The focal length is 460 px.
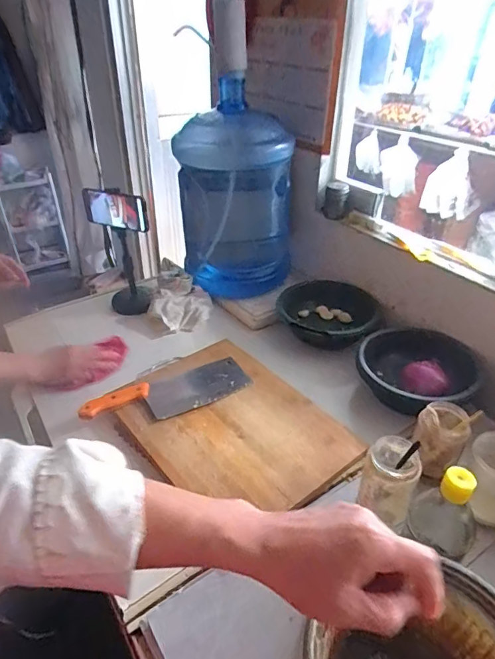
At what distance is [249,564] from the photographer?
317 mm

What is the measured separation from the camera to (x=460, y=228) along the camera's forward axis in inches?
92.49

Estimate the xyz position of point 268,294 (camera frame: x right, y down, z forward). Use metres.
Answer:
(0.050, -0.083, 1.083)

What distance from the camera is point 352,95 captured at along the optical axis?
38.70 inches

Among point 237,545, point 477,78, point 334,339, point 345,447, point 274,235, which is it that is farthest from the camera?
point 477,78

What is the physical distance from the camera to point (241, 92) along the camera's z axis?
1.013 meters

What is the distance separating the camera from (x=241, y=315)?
1040mm

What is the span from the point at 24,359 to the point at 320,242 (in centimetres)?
72.7

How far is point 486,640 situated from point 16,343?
987 millimetres

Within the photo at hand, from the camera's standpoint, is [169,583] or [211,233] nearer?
[169,583]

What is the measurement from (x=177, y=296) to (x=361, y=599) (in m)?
0.830

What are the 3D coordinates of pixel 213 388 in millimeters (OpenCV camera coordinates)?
(-62, 107, 823)

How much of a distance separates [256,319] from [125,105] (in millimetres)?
1503

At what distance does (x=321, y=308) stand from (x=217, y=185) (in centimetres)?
38.1

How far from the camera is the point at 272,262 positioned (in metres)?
1.073

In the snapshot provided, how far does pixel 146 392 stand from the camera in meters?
0.812

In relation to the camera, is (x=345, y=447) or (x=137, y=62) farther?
(x=137, y=62)

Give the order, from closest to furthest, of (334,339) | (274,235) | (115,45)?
1. (334,339)
2. (274,235)
3. (115,45)

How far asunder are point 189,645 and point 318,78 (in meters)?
1.103

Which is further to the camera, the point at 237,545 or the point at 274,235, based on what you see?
the point at 274,235

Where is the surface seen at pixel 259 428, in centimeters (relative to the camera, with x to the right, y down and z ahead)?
(2.0, 16.3, 74.9)

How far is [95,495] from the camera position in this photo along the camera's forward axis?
1.035 ft

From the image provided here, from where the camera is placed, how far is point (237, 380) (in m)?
0.843
